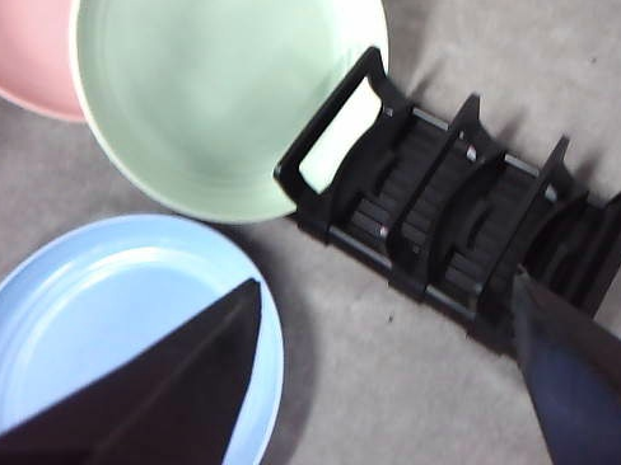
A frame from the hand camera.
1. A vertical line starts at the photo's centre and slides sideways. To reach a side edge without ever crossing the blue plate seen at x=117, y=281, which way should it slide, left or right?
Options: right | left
right
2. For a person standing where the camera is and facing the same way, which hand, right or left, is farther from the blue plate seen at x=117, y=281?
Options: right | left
right
